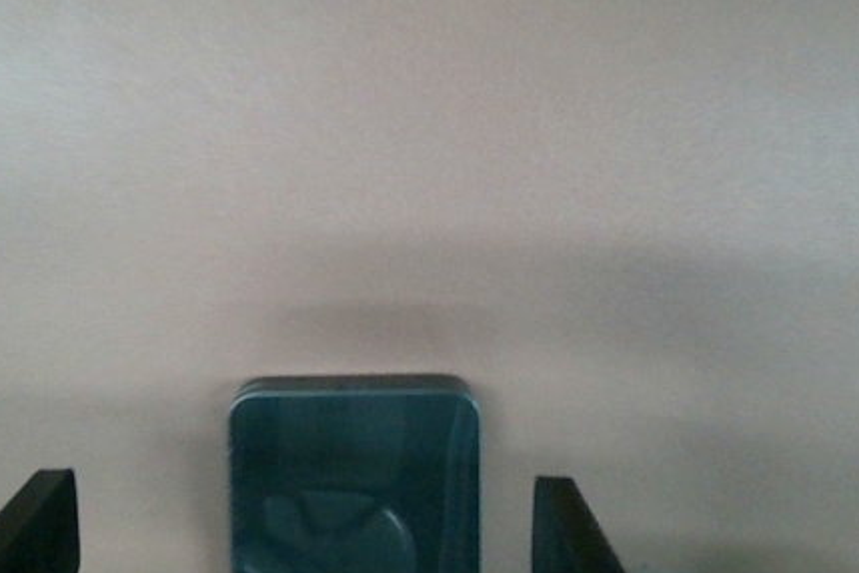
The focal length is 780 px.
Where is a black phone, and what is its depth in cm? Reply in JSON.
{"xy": [359, 529], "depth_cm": 21.9}
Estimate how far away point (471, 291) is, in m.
0.232
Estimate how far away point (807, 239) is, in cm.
23.2
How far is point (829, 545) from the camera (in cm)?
23.7
